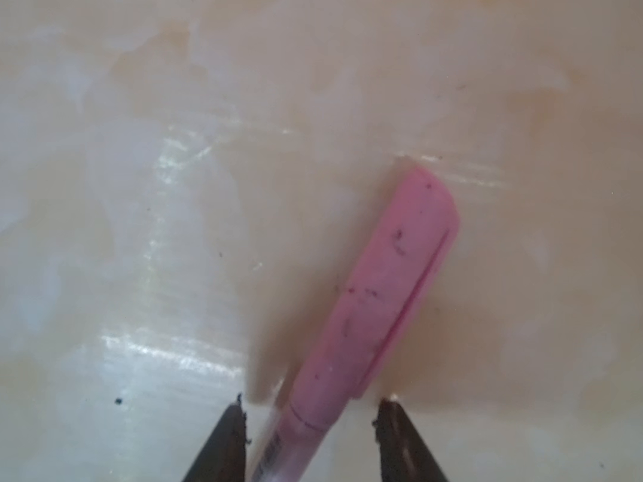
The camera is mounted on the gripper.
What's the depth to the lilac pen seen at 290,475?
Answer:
4.0 inches
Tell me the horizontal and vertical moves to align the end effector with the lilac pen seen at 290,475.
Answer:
left by 0.2 inches, down by 0.7 inches
